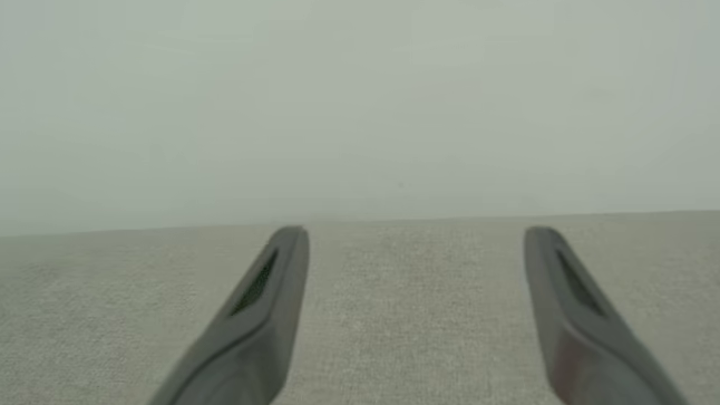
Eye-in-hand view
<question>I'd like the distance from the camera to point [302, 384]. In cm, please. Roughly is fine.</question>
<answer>Point [302, 384] sits about 31 cm away.</answer>
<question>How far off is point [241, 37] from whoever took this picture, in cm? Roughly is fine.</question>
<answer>Estimated at 65 cm.</answer>
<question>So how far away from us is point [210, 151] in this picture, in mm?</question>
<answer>Maybe 712 mm.</answer>
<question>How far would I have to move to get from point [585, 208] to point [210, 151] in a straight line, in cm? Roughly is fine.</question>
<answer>Just about 48 cm.</answer>
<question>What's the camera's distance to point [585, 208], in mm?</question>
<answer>It's 649 mm away.</answer>
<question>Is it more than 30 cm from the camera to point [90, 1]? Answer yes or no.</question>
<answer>Yes</answer>
